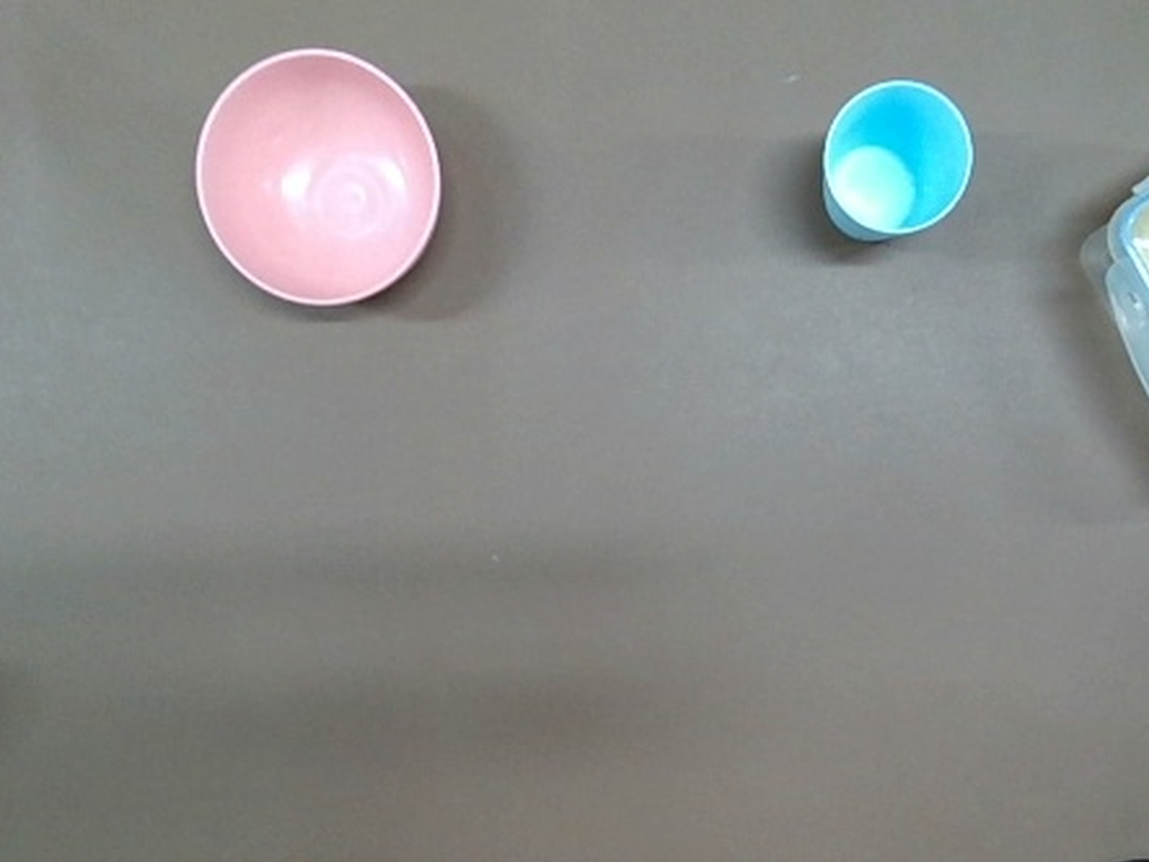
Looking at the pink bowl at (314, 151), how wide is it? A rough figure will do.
To fit around the pink bowl at (314, 151), the fingers should spread 131 millimeters.
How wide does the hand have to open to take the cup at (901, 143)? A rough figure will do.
The true width of the cup at (901, 143) is 83 millimeters.
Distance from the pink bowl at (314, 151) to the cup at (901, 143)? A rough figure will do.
The estimated distance from the pink bowl at (314, 151) to the cup at (901, 143) is 338 millimeters.
